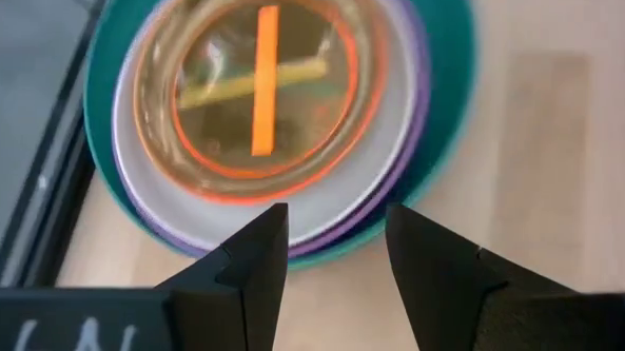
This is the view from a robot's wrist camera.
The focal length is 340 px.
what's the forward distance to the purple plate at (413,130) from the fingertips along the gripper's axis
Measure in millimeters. 69 millimeters
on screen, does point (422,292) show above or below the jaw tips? Below
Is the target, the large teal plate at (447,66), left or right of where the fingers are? Right
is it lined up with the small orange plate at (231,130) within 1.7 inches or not Nope
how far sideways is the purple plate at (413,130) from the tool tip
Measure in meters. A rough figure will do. 0.04 meters to the right
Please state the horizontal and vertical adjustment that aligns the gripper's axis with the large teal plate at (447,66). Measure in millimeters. 68 millimeters to the right, 42 millimeters up
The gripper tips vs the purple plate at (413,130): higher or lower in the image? Lower
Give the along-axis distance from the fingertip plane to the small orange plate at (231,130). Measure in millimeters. 103 millimeters
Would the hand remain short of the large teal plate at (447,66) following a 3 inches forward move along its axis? Yep
